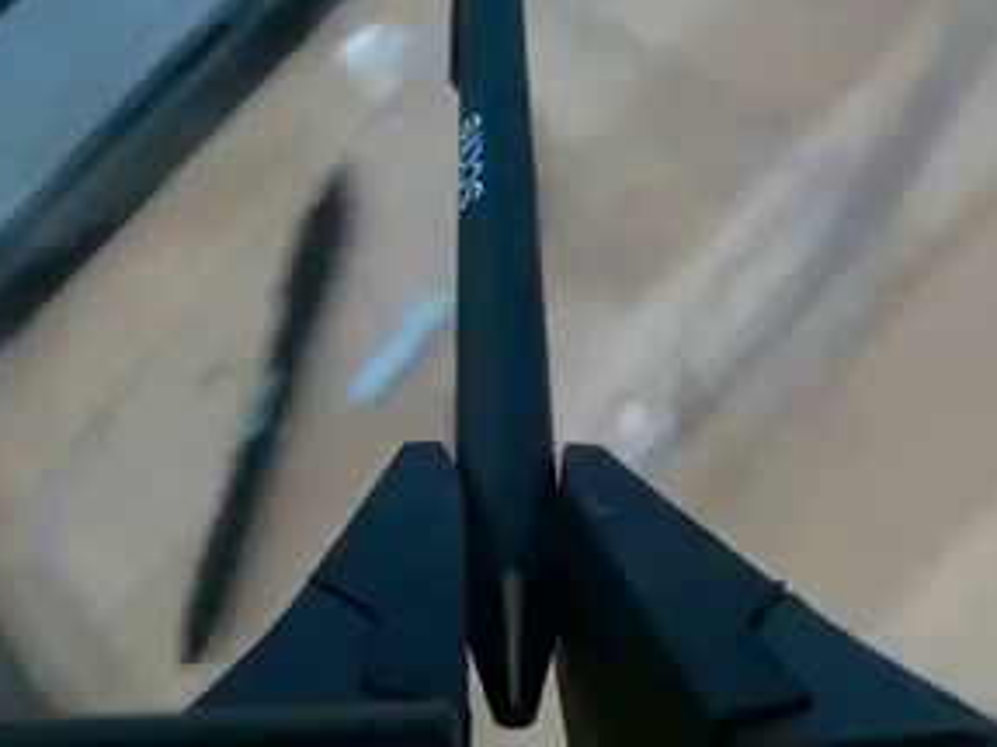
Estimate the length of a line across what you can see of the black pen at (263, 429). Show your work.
Actual size ≈ 14.9 cm
Edge pixels: (194, 660), (341, 171)
Size in the image = √((341 − 194)² + (660 − 171)²) = 511 px
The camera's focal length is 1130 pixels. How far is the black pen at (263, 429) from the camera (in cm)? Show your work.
Depth = focal length × actual size / size in the image = 1130 × 14.9 / 511 = 32.9 cm
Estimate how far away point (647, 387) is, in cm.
29.1
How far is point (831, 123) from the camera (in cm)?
29.9
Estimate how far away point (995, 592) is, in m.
0.247
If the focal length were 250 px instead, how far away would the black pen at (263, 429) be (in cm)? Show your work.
Depth = focal length × actual size / size in the image = 250 × 14.9 / 511 = 7.3 cm
